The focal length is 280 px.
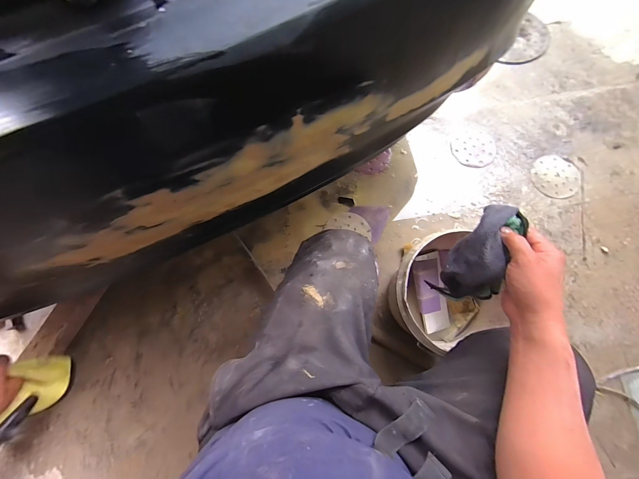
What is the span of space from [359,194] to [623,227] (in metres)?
0.83

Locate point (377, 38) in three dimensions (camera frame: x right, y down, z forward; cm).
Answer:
(6.3, -21.9, 30.7)

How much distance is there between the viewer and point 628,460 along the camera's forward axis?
0.69m

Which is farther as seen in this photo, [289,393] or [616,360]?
[616,360]

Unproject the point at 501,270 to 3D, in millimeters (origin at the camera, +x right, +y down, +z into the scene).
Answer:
(262, 45, 405)

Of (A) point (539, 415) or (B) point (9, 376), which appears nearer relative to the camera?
(A) point (539, 415)

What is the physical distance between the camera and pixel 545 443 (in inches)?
12.90

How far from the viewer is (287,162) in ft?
1.32

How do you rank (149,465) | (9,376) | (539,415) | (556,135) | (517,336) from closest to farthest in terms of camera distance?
(539,415) < (517,336) < (9,376) < (149,465) < (556,135)

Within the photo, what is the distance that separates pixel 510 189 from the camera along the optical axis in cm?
90.9

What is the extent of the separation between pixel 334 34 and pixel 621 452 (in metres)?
1.11

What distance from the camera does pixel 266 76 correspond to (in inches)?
10.58

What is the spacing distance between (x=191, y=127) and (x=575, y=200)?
113.7 centimetres

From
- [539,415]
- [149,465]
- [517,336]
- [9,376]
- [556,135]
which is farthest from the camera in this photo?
[556,135]

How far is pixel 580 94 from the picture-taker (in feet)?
3.41

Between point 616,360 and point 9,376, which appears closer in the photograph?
point 9,376

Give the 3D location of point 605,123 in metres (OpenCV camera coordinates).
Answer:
(1.013, -0.409, 0.995)

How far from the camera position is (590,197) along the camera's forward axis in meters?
0.91

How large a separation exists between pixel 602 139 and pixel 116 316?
169.4cm

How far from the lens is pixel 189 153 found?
295 mm

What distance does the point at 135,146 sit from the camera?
0.27m

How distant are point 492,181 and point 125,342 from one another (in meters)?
1.23

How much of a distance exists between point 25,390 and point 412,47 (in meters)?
0.81
